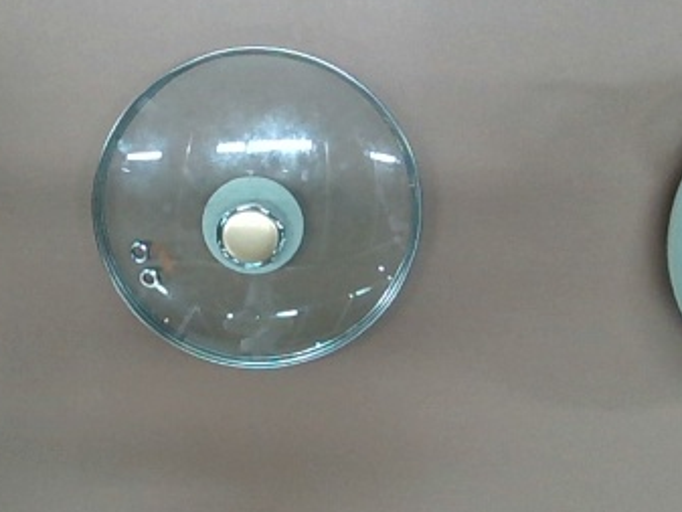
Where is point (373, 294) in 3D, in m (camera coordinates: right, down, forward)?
(0.023, 0.029, 0.595)

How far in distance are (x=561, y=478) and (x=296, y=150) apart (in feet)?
1.113

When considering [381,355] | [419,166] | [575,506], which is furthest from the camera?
[575,506]

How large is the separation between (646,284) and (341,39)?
290 mm

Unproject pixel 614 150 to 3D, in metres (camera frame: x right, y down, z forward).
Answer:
(0.193, -0.075, 0.575)

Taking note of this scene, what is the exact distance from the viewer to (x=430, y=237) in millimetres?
586

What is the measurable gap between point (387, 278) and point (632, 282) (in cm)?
18.2

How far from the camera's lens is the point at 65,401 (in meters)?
0.606

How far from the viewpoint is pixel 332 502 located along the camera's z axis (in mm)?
644

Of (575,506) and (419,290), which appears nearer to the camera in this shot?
(419,290)

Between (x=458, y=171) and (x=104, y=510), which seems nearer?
(x=458, y=171)

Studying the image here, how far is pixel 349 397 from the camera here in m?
0.618

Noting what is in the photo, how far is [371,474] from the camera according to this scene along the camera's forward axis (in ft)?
2.094

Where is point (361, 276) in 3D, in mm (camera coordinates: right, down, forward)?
(14, 15, 590)

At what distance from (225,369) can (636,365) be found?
1.035ft

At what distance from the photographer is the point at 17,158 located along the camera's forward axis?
1.805ft

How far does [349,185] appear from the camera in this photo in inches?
22.47

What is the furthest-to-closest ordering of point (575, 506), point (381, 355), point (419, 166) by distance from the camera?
point (575, 506) > point (381, 355) > point (419, 166)

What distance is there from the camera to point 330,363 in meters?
0.609

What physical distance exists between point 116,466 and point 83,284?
0.512 feet

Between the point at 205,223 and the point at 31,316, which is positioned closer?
the point at 205,223

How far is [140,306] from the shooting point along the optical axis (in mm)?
585

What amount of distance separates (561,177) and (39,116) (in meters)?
0.377
